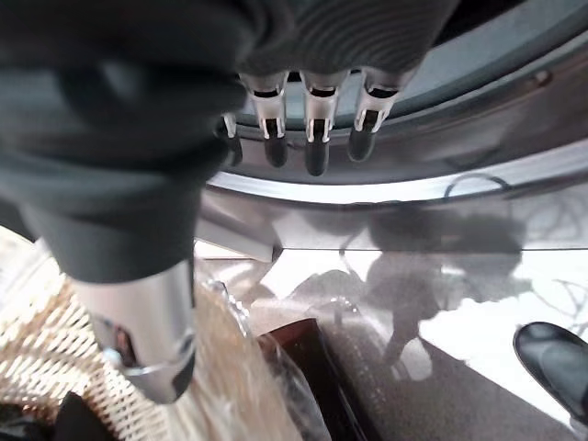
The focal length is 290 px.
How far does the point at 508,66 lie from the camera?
0.146 m

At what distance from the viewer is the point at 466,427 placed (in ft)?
1.439

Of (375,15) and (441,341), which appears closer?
(375,15)

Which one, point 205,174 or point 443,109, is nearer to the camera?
point 205,174

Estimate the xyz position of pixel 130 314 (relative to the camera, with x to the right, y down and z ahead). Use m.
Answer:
(-0.036, 0.019, 0.070)

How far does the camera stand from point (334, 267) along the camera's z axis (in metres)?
0.623

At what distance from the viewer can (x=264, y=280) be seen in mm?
699

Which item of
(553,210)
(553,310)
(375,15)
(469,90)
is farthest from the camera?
(553,310)

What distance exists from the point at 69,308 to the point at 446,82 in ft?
1.071

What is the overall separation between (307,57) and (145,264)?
0.200 ft

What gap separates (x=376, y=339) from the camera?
1.762 ft

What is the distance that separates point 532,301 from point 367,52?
1.781 ft

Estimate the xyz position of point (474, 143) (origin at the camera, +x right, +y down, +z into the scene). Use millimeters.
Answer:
(134, -63, 200)

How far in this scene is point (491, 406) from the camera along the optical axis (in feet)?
1.422

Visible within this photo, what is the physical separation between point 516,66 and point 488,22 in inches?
1.05

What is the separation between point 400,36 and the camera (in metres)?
0.064

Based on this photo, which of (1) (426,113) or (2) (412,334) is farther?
(2) (412,334)

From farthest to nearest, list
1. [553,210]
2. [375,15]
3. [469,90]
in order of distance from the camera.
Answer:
[553,210] → [469,90] → [375,15]

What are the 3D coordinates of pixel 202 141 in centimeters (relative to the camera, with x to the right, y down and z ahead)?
(-1.6, -2.0, 6.1)

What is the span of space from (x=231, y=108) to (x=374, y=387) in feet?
1.858

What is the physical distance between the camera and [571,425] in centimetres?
38.5

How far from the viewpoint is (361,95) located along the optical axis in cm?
12.4

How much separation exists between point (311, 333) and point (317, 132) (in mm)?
478
